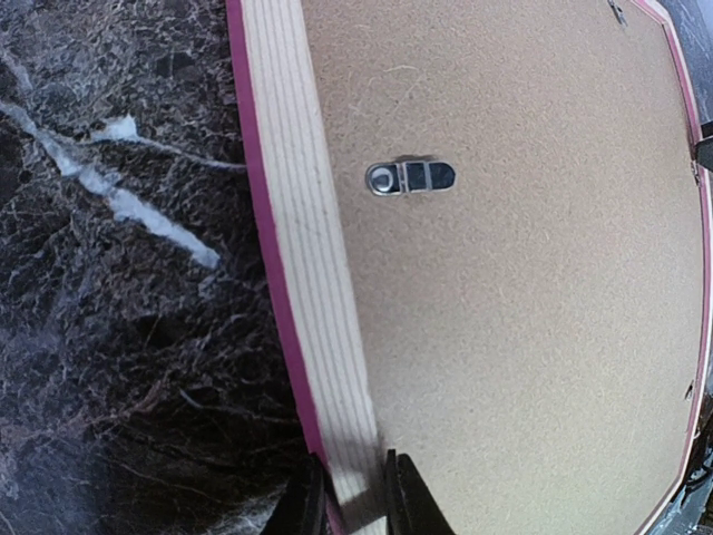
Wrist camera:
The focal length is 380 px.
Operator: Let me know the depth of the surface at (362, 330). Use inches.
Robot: 3.7 inches
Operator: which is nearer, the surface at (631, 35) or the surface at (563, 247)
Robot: the surface at (563, 247)
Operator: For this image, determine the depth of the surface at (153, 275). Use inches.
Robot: 3.3 inches
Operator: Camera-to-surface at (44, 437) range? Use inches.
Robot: 2.8 inches
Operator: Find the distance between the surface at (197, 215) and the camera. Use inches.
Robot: 3.4 inches
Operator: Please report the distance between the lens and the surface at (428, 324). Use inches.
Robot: 4.0 inches
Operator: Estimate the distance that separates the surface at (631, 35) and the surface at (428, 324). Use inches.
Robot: 9.2 inches
